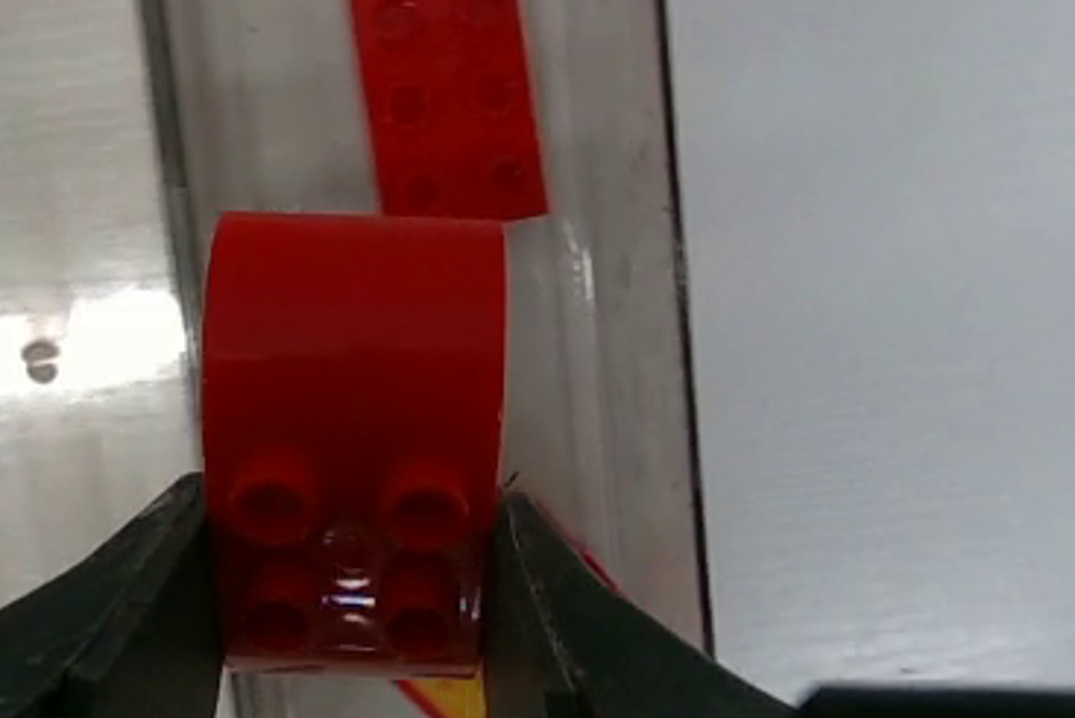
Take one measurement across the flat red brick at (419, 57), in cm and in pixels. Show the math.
Actual size ≈ 3.2 cm
Edge pixels: (359, 67), (524, 41)
Apparent size = √((524 - 359)² + (67 - 41)²) = 167 px
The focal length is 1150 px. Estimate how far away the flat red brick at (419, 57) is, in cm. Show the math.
Depth = focal length · actual size / apparent size = 1150 · 3.2 / 167 = 22.0 cm
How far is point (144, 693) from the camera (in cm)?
9.9
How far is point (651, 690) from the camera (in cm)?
8.1
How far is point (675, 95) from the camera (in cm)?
23.9
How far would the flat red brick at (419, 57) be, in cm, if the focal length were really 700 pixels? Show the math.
Depth = focal length · actual size / apparent size = 700 · 3.2 / 167 = 13.4 cm
